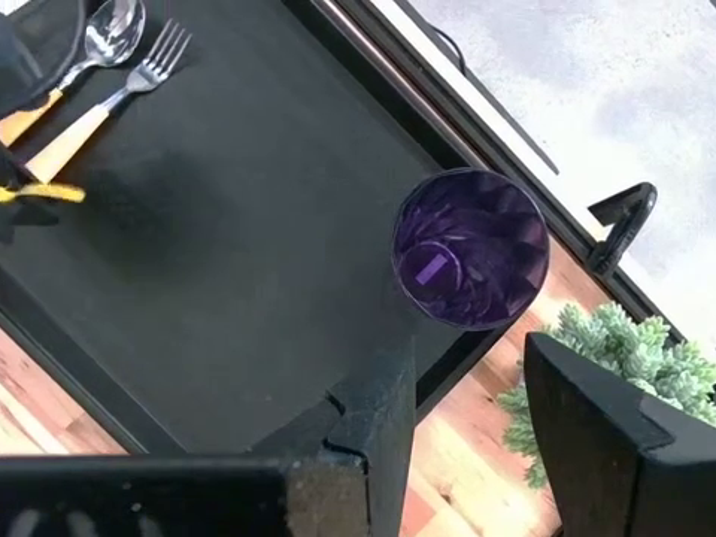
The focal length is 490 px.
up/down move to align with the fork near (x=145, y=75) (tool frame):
up by 3 inches
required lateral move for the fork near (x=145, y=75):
left
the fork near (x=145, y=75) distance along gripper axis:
13 inches
